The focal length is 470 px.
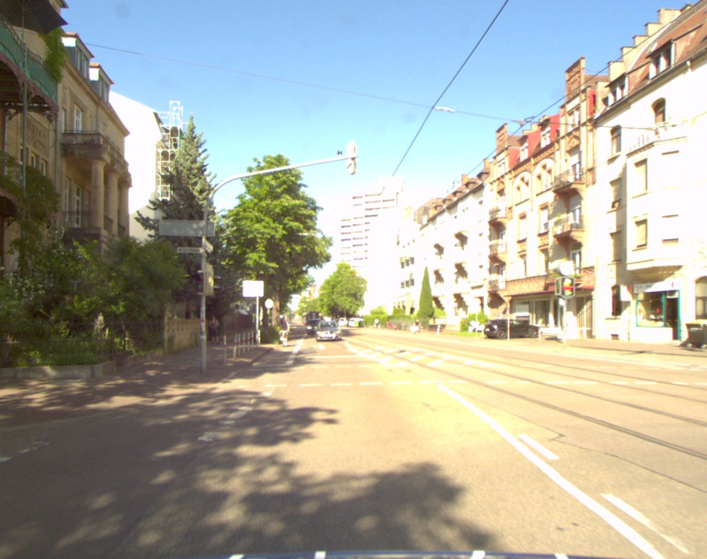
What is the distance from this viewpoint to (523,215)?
144ft

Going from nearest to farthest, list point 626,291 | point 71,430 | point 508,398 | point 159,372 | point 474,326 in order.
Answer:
1. point 71,430
2. point 508,398
3. point 159,372
4. point 626,291
5. point 474,326

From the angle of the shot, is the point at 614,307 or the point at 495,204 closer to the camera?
the point at 614,307

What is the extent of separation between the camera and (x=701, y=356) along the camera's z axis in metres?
20.8

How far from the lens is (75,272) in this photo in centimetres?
1641

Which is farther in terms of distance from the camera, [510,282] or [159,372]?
[510,282]

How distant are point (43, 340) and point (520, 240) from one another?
131 feet

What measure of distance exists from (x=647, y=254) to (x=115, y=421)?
2902 centimetres

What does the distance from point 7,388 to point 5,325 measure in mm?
1892

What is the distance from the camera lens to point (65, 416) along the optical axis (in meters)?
7.63

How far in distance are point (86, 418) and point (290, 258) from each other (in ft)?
110

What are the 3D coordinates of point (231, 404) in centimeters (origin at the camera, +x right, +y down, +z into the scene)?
(-244, 248, 892)

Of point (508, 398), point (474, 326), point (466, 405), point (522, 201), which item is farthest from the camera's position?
point (474, 326)

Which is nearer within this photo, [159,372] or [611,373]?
[159,372]

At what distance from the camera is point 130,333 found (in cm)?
1485

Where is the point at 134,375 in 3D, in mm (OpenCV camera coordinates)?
(-6026, 2631, 12258)

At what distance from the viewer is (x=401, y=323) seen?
6058 centimetres

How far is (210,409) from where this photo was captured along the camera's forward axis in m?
8.49

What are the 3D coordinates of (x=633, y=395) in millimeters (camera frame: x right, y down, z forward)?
(5878, 2491, 10183)

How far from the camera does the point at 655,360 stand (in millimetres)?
20774

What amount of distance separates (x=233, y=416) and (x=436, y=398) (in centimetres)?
409

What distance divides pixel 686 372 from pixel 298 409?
14.2 metres

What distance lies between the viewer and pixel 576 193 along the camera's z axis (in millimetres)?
36407
